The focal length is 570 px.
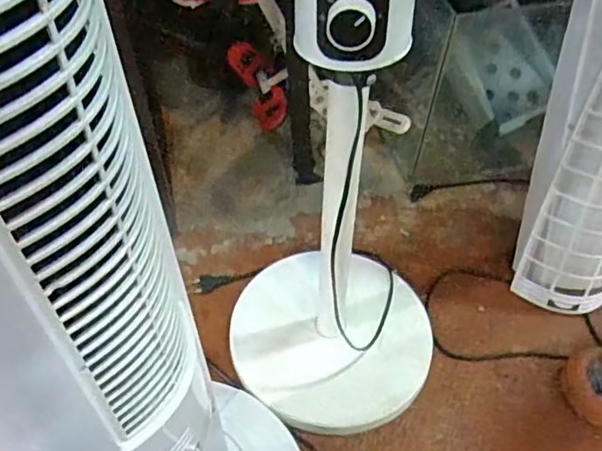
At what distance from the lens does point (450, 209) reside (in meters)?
1.04

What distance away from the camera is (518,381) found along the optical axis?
825 millimetres

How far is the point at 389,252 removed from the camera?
3.209ft

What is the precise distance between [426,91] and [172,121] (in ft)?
1.67

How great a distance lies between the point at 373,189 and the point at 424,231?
0.395 ft

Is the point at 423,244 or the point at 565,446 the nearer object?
the point at 565,446

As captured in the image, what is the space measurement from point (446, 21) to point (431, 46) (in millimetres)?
53

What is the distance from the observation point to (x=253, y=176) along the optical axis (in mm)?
1087

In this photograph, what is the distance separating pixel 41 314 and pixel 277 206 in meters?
0.82

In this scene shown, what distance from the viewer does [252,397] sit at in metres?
0.78

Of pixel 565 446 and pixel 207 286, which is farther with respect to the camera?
pixel 207 286

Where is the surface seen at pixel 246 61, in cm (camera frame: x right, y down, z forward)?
(-10.3, -30.8, 107.4)

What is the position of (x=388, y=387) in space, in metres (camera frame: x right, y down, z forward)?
(0.119, 0.221, 0.795)

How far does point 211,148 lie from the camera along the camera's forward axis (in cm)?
114.0

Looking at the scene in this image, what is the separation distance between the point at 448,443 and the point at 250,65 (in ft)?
2.38

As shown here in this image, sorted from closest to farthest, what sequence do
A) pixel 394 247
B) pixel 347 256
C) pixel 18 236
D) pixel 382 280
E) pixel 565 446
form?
pixel 18 236, pixel 347 256, pixel 565 446, pixel 382 280, pixel 394 247

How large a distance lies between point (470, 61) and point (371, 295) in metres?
0.47

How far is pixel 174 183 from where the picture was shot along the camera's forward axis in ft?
3.47

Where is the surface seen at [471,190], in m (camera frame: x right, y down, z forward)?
(0.309, -0.064, 1.066)

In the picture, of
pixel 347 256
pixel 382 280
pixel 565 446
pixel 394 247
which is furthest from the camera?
pixel 394 247

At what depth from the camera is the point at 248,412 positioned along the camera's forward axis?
749 mm

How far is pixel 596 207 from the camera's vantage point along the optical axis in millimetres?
794

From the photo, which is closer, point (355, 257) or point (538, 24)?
point (355, 257)
